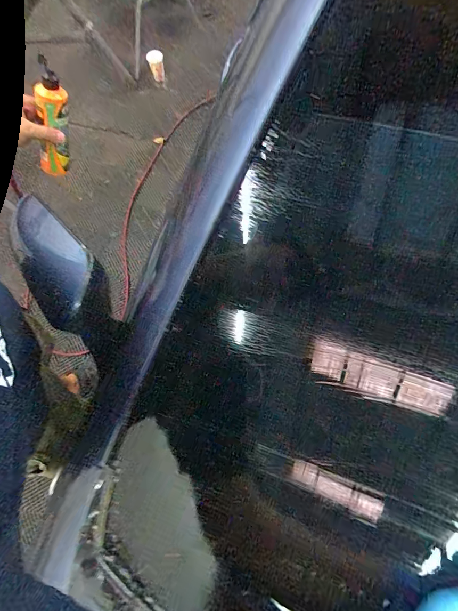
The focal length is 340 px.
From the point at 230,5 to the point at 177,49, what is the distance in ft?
1.407

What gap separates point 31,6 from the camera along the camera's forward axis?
187.8cm

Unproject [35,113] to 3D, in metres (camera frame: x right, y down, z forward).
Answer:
(-0.334, -0.330, 0.593)

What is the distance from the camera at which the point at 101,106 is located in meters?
1.975

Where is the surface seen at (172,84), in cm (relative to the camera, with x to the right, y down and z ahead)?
(-40.1, -156.1, 243.2)

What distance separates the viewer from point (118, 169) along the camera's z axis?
6.383ft

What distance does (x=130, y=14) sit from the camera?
6.705ft

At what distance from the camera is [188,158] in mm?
1977

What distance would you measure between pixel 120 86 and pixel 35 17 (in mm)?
556

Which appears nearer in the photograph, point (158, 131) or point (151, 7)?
point (158, 131)

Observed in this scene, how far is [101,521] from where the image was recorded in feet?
1.539

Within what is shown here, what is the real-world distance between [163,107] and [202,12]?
2.685 ft

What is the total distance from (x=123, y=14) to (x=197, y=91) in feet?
1.906

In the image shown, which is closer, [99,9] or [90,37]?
[90,37]

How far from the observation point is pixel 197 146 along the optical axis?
198.6cm

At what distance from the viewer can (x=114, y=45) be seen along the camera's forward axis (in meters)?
2.141

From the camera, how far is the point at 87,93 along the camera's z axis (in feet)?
6.419

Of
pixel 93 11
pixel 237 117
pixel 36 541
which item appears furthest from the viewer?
pixel 93 11

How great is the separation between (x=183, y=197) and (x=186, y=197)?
0.016 meters

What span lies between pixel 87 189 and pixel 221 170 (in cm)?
74.9

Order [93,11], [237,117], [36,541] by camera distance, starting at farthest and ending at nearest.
[93,11] > [237,117] > [36,541]

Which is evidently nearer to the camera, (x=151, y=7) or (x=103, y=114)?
(x=103, y=114)

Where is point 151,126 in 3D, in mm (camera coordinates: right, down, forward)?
(-447, -1034, 1985)
